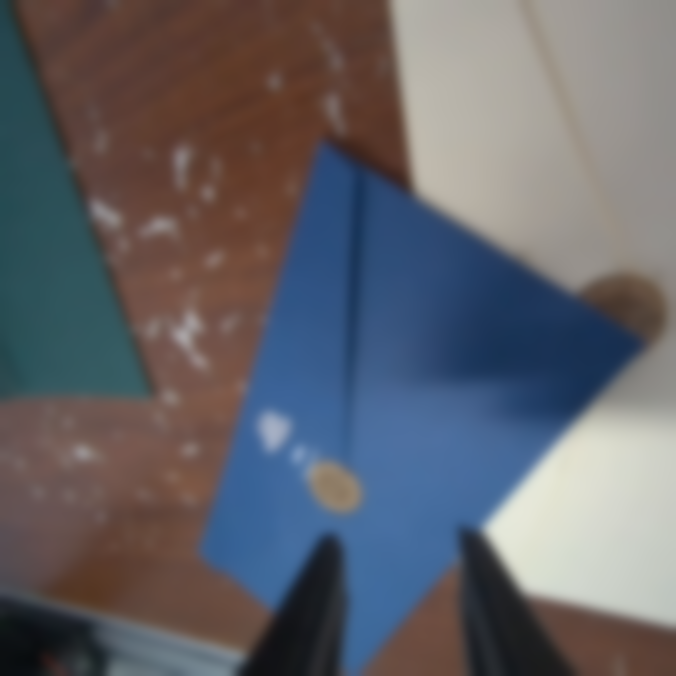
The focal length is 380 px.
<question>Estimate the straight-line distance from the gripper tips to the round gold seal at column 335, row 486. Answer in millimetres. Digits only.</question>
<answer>73</answer>
